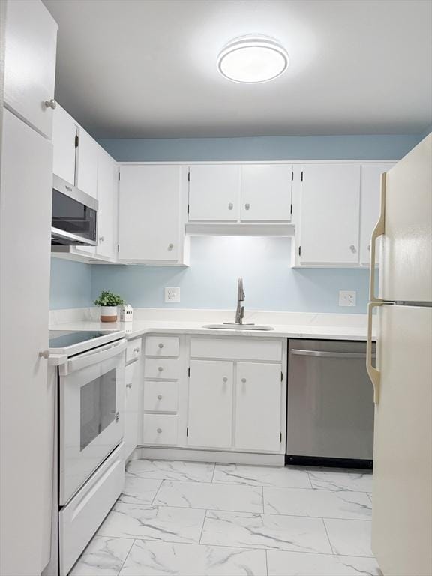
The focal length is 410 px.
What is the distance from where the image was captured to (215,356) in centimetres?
280

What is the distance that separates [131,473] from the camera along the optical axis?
2607 mm

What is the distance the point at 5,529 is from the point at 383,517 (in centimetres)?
134

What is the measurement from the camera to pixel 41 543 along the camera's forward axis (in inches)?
57.8

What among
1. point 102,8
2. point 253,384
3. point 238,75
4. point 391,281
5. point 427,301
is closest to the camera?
point 427,301

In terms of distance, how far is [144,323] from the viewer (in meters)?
3.12

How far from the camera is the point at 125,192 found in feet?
10.4

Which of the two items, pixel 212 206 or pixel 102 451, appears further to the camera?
pixel 212 206

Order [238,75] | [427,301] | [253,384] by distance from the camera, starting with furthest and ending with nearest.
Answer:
[253,384], [238,75], [427,301]

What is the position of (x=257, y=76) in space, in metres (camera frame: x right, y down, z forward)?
(0.23, -1.17, 2.28)

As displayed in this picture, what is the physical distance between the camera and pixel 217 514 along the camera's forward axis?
84.0 inches

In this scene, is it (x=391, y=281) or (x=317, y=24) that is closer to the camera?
(x=391, y=281)

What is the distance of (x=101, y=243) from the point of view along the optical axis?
2871 millimetres

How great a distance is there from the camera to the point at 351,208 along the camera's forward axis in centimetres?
301

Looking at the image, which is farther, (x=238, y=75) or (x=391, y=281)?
(x=238, y=75)

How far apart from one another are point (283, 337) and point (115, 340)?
1.13 m

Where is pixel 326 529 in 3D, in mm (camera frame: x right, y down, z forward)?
(543, 1183, 2025)

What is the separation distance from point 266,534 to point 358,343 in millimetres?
1295

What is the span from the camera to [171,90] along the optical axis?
2656mm

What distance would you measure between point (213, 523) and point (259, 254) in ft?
6.50

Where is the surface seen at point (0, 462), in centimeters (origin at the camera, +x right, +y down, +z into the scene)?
(-62, 50, 119)

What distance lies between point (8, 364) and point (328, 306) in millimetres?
2563

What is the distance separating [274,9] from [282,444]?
8.10 feet
